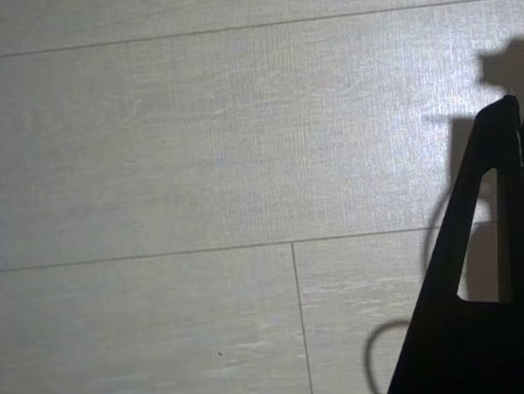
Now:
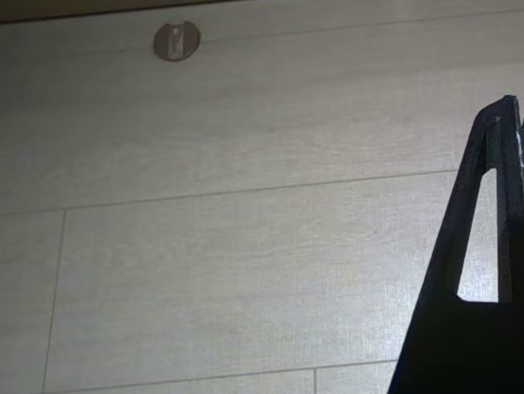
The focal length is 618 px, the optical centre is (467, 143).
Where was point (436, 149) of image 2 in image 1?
out of view
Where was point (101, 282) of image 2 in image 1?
[28, 150]
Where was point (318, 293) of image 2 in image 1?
[286, 160]
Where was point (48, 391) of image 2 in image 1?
[0, 269]
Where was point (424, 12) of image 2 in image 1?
out of view
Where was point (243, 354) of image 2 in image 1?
[208, 228]
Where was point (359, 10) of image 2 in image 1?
out of view
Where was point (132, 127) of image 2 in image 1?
out of view
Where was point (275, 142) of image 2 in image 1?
out of view
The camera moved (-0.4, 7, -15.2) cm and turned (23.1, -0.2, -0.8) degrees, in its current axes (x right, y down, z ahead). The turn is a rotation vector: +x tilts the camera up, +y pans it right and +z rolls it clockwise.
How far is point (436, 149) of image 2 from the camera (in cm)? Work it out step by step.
Same point in image 1: out of view, so can't triangulate
Estimated depth ≈ 71.2 cm
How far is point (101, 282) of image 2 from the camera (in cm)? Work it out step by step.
Same point in image 1: (28, 150)
Lens distortion: too large to triangulate
Estimated depth ≈ 67.4 cm
